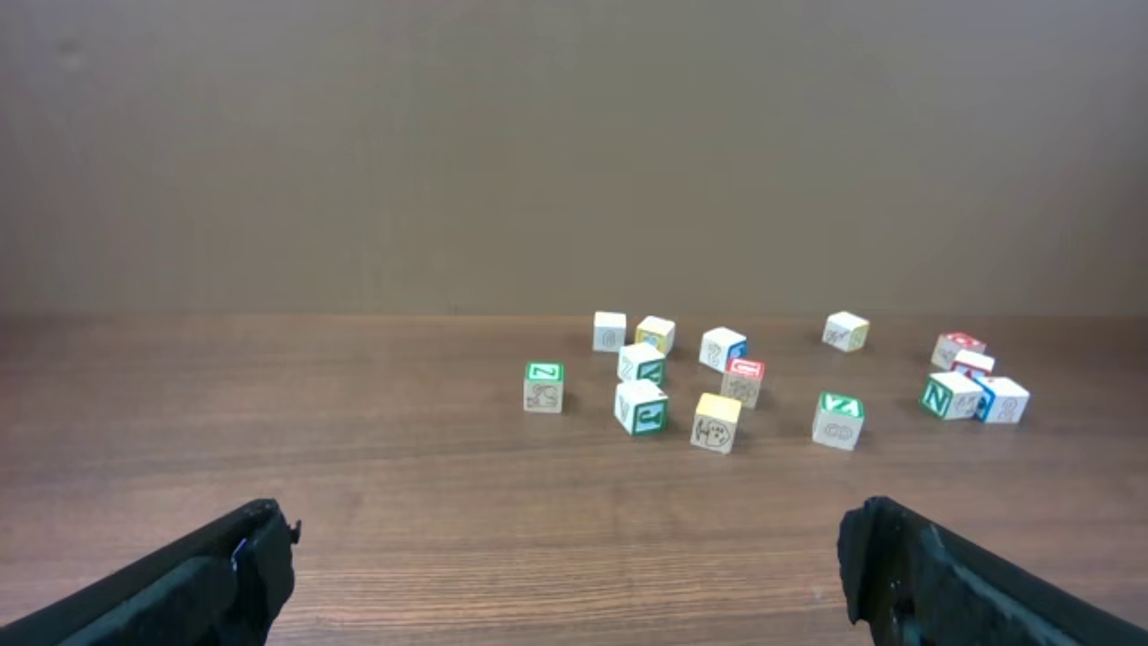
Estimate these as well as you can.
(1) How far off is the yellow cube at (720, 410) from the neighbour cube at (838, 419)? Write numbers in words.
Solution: Ninety-two millimetres
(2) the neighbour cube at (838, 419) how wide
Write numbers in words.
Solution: Thirty-four millimetres
